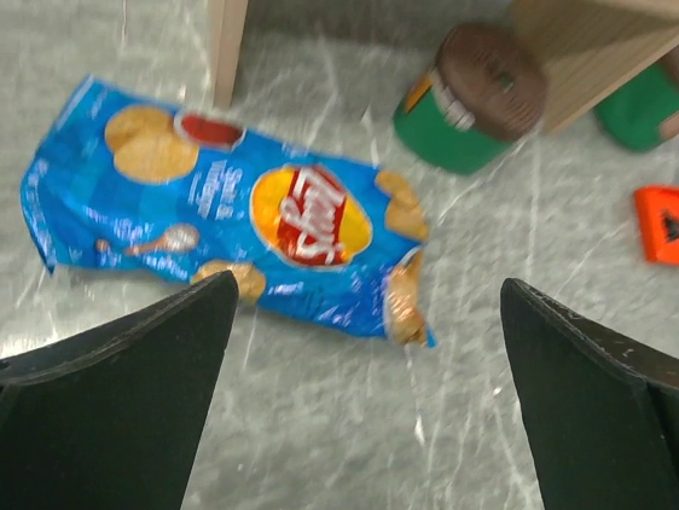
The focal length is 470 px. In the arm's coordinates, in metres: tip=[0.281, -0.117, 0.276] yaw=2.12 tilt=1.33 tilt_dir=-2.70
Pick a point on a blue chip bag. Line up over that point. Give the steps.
Blue chip bag: pixel (138, 184)
Where the gripper would land: (247, 377)
Offset right in the picture: about -0.100 m
Offset up in the picture: about 0.122 m
Picture right, in the arm's axes = (cos(yaw), sin(yaw)) = (cos(2.12), sin(2.12)) = (-0.522, 0.853)
Picture up, in the arm's axes = (-sin(yaw), cos(yaw)) = (-0.853, -0.522)
Move = offset right * picture right + offset up * picture up = -0.100 * (-0.522, 0.853) + 0.122 * (-0.853, -0.522) = (-0.052, -0.149) m
Target = tip + move = (0.281, -0.117) + (-0.052, -0.149) = (0.229, -0.266) m
Distance to move = sqrt((-0.052)^2 + (-0.149)^2) = 0.158 m
Lined up before moving (within 0.02 m)? 0.158 >= 0.02, so no
